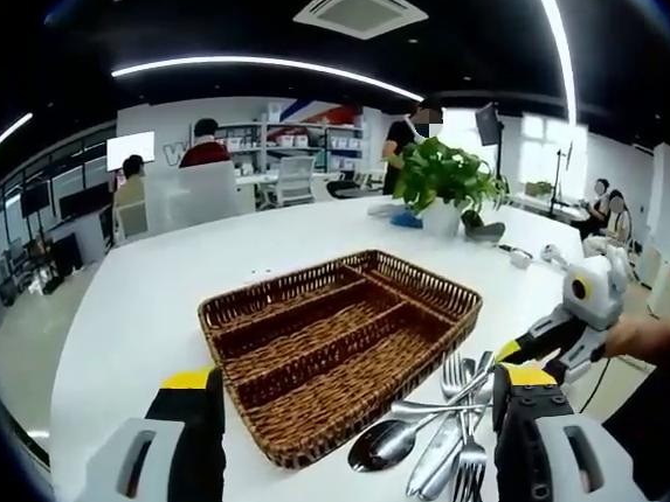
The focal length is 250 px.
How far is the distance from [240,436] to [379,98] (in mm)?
6215

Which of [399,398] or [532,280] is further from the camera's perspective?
[532,280]

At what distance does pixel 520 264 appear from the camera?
53.2 centimetres

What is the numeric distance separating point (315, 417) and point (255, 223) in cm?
80.1

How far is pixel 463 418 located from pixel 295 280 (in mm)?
321

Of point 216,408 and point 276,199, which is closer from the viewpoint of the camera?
point 216,408

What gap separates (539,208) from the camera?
2454 mm

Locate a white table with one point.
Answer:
(128, 315)

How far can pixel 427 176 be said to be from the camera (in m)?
0.682

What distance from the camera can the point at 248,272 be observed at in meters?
0.513

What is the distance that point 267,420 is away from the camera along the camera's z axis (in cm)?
19.7

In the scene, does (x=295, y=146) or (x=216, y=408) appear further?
(x=295, y=146)

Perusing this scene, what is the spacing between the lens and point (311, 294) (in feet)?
1.391

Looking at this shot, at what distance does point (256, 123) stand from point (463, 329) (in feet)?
16.885

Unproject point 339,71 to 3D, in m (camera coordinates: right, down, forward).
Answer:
(0.028, -3.116, 3.457)

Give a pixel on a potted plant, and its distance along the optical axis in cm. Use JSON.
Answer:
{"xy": [442, 181], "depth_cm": 65.7}

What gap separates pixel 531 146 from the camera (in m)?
3.294

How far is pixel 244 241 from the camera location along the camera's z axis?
711mm

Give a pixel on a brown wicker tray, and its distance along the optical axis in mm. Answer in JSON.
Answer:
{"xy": [338, 346], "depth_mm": 267}

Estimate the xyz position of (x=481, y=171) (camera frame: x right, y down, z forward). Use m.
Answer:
(0.451, -0.259, 0.647)
